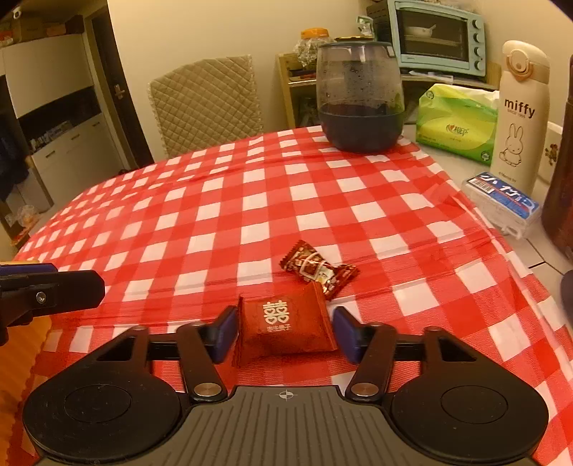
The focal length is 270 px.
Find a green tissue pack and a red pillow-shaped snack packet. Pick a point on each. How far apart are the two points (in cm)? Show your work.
Green tissue pack: at (456, 117), depth ≈ 30.2 cm
Red pillow-shaped snack packet: at (293, 322), depth ≈ 14.7 cm
Difference in the image plane ≈ 34.2 cm
Depth difference = 30.2 - 14.7 = 15.5 cm
Distance = sqrt(difference in the image plane^2 + depth difference^2) = sqrt(34.2^2 + 15.5^2) = 37.5 cm
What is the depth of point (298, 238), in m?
0.237
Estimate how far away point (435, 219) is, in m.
0.218
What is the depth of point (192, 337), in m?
0.083
